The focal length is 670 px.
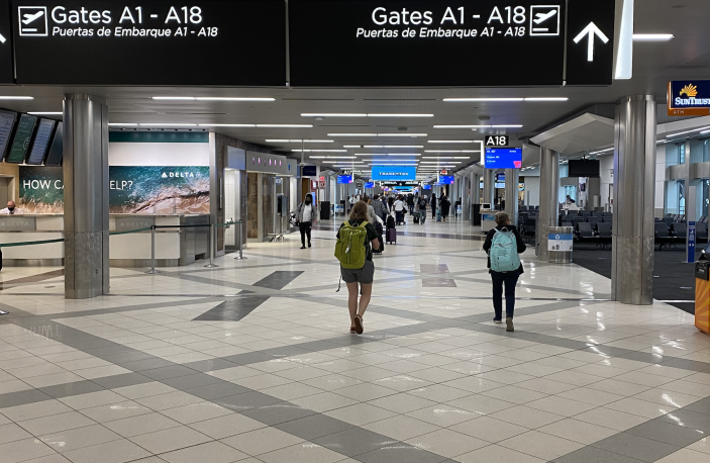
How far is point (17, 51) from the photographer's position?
4.97 metres

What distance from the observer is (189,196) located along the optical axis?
19.7 m

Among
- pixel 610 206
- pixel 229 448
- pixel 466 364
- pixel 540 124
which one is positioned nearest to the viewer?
pixel 229 448

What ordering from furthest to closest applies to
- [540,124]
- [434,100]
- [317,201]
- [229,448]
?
[317,201] → [540,124] → [434,100] → [229,448]

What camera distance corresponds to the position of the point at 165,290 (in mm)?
12225

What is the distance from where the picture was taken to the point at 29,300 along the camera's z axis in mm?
11027

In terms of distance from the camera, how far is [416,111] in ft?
45.6

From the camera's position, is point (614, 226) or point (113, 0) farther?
point (614, 226)

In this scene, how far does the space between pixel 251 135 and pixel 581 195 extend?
2483 centimetres

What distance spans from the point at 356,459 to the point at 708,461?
7.43ft

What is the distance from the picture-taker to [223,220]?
20.9 meters

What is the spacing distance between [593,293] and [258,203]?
14801 mm

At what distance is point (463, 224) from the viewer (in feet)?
127

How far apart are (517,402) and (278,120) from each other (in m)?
11.7

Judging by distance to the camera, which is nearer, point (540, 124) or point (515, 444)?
point (515, 444)

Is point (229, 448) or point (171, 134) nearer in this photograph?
point (229, 448)

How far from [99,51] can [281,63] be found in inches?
51.5

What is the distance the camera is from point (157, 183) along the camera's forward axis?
19674 mm

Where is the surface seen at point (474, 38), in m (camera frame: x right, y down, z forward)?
(0.84, -1.36, 4.67)

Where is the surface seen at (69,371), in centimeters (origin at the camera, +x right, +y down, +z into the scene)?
(-276, 135, 658)

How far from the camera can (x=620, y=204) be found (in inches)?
436

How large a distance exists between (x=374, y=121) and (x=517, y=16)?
11566 millimetres

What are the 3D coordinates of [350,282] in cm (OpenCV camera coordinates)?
(-5, 63, 822)
